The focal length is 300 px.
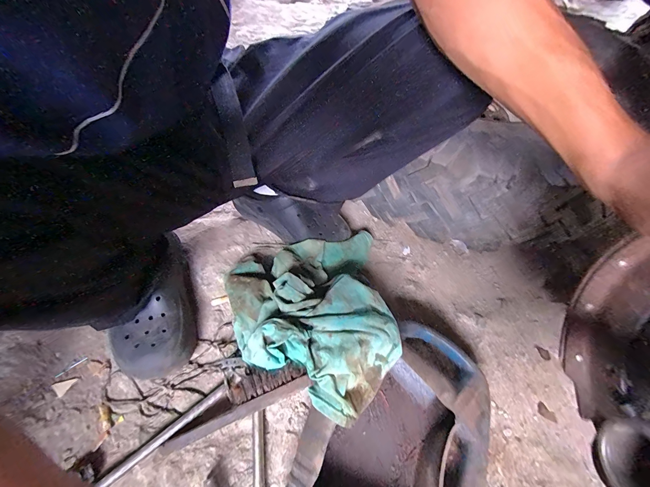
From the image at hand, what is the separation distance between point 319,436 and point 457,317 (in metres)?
0.321

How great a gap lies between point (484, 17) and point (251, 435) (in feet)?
1.825

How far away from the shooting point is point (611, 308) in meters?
0.231

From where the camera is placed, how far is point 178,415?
0.457 m

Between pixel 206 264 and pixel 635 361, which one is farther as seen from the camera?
pixel 206 264

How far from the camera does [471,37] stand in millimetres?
236

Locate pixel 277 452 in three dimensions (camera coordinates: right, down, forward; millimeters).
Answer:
(-69, 302, 439)

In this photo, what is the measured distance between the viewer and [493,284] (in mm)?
605

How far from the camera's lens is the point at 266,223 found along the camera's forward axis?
0.602 m

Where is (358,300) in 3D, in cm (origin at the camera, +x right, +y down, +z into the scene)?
(5.1, 8.7, 45.8)

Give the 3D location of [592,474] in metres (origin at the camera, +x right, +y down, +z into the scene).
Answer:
(0.381, 0.330, 0.432)

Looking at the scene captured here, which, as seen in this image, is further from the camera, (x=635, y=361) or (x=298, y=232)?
(x=298, y=232)

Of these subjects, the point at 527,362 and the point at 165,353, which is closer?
the point at 165,353

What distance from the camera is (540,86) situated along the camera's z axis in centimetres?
21.0

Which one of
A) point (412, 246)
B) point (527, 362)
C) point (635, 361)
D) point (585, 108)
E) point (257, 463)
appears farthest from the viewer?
point (412, 246)

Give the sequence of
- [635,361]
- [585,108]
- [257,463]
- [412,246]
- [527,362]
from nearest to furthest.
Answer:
[585,108], [635,361], [257,463], [527,362], [412,246]

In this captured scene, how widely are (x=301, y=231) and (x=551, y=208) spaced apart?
0.408 metres

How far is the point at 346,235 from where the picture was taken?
57.4 cm

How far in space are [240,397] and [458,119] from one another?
457 millimetres

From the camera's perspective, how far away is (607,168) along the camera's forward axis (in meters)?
0.182

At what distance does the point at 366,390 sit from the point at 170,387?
0.994ft

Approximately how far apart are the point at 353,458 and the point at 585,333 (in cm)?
34.3

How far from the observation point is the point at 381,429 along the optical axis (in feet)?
1.500
